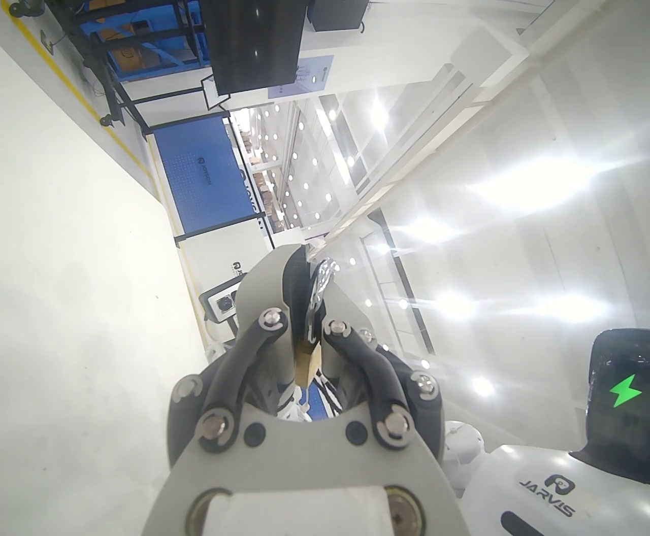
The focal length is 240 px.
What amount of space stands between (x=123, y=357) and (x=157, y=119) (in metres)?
3.977

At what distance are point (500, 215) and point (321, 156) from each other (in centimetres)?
396.8

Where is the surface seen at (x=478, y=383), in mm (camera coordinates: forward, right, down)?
(4234, 2939, 2091)

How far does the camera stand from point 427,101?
12.900 ft

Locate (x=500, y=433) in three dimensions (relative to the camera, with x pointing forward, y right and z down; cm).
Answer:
(401.7, 325.6, 291.1)

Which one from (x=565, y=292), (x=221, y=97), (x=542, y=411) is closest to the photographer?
(x=221, y=97)

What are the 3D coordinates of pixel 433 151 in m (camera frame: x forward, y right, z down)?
(4.183, 2.079, -2.046)

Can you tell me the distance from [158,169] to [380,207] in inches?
165.68

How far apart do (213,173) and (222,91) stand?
1102 millimetres

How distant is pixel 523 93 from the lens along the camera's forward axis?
117.05 inches

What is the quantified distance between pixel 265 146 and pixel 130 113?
12.317 ft

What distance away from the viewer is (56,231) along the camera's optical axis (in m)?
0.256

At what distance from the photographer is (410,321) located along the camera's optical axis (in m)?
5.313

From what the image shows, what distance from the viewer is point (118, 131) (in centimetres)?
233.0

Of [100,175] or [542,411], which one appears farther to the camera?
[542,411]

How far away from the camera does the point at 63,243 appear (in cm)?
26.4

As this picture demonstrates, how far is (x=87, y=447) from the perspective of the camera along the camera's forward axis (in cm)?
20.5

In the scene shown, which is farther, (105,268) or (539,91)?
(539,91)

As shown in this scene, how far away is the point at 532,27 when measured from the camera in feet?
8.451

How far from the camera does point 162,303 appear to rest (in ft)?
1.643

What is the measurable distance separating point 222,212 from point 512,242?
4.134m

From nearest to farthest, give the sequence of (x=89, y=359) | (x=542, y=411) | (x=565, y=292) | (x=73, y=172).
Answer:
(x=89, y=359) → (x=73, y=172) → (x=565, y=292) → (x=542, y=411)

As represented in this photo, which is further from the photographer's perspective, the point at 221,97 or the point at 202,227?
the point at 202,227
